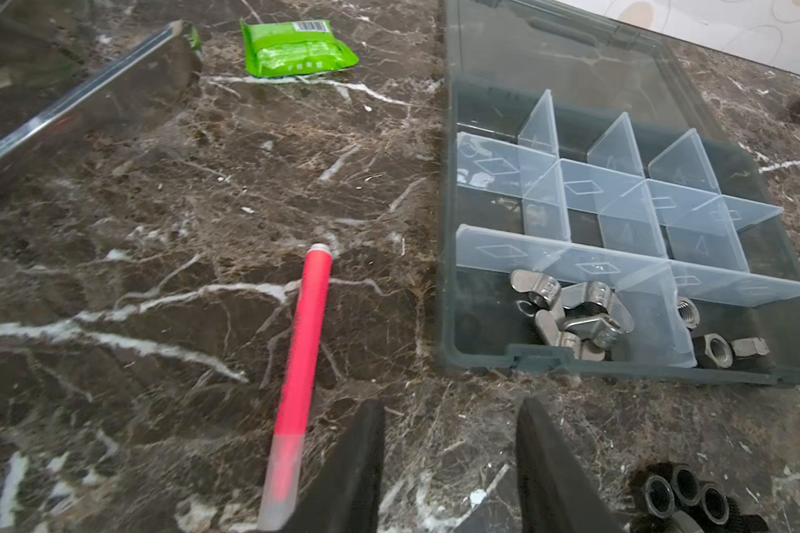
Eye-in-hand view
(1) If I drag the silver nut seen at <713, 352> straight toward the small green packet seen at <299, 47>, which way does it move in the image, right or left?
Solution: left
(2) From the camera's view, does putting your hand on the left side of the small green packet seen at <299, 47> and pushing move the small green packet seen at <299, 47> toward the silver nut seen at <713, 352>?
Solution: yes
